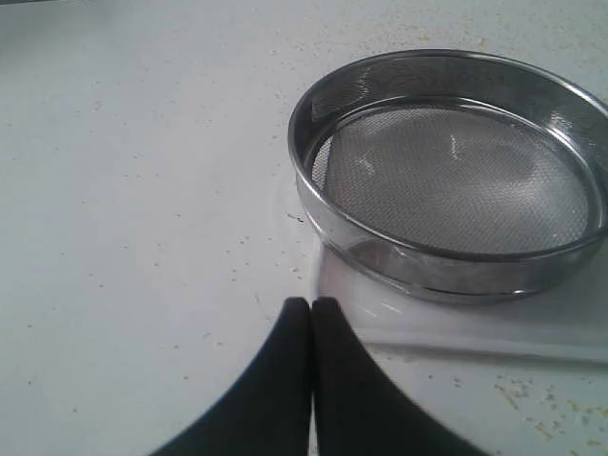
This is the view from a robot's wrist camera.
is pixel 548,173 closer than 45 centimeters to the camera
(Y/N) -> Y
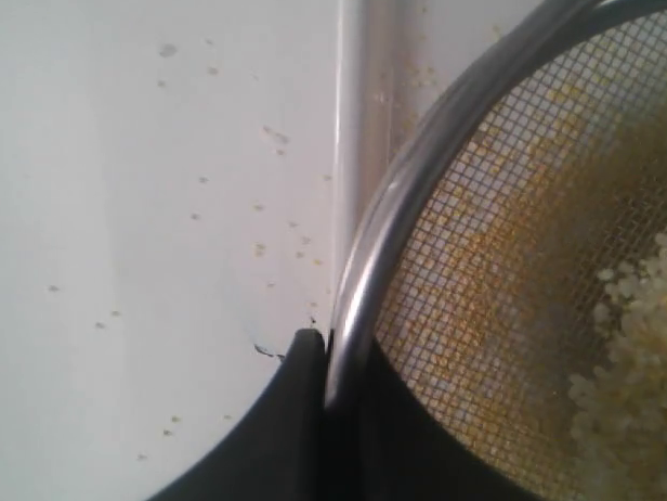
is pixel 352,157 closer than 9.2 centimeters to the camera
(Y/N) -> N
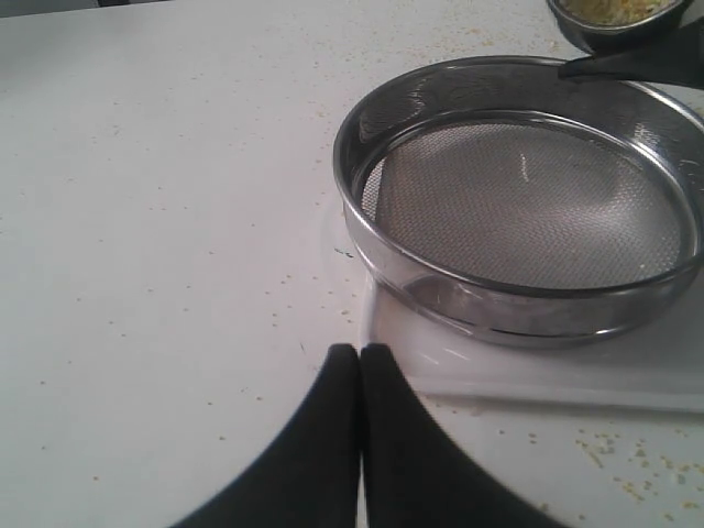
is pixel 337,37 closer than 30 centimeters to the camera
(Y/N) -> N
